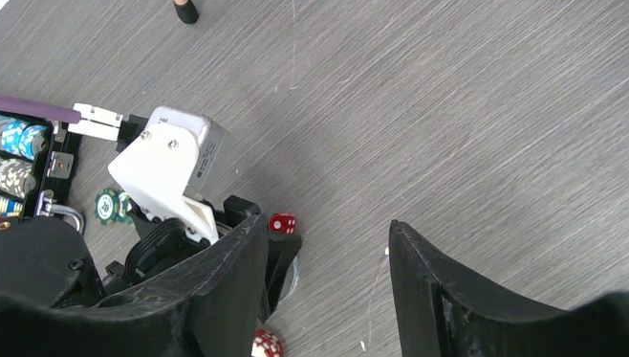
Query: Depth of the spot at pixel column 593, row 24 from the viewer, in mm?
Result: about 291 mm
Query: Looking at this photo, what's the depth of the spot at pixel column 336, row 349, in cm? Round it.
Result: about 35 cm
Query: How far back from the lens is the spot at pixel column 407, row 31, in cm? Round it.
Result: about 35 cm
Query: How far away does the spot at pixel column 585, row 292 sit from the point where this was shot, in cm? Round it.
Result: about 28 cm
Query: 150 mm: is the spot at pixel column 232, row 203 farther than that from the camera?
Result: yes
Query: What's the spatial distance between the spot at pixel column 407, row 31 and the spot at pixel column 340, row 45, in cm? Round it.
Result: about 6 cm
